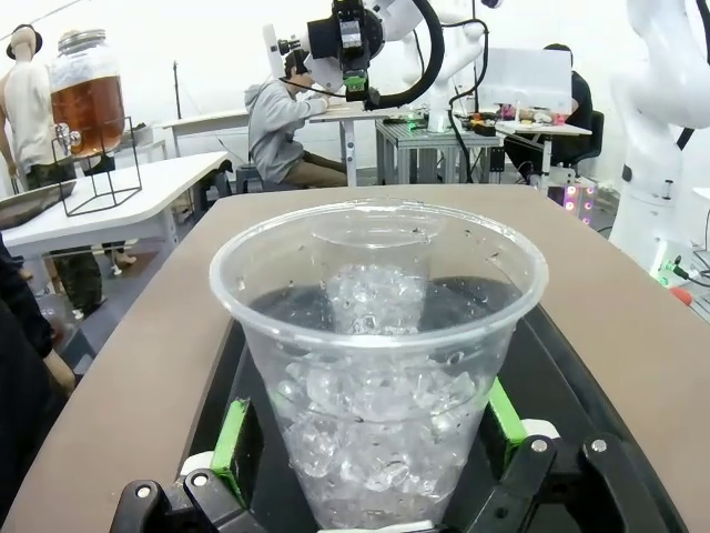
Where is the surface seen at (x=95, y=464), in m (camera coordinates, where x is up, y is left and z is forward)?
(-0.125, 0.170, 0.203)

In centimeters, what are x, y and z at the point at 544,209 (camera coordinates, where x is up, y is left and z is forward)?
(10.2, -30.1, 58.9)

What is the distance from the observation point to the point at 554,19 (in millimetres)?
3126

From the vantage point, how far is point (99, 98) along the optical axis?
62.2cm

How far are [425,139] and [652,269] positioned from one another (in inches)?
65.08

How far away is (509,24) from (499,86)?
71.19 inches

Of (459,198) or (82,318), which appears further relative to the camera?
(82,318)

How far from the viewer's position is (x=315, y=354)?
8.4 cm

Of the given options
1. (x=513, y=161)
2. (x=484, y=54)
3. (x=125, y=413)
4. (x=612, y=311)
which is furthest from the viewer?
(x=513, y=161)

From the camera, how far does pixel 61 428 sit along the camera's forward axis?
0.226 meters

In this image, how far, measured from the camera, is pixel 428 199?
2.068ft

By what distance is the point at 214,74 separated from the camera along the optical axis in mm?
3388

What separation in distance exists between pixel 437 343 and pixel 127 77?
14.732 feet

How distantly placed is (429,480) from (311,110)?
2.088 meters

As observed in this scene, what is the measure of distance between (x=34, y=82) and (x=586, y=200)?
344.7cm

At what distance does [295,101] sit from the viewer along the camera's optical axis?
78.53 inches

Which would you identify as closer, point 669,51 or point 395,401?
point 395,401

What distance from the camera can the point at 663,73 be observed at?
1.362 feet

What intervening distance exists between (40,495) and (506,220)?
1.975 ft

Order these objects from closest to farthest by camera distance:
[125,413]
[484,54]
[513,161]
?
[125,413] < [484,54] < [513,161]

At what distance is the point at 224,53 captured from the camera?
10.834 feet

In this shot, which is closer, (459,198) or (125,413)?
(125,413)

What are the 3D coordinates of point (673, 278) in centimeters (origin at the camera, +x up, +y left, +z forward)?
(-0.9, -56.0, 54.9)
